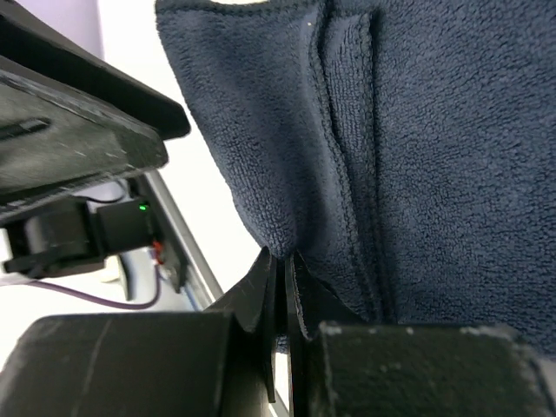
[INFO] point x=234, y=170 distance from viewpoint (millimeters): 129
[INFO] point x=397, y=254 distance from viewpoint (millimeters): 129
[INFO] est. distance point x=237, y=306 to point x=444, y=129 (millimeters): 81
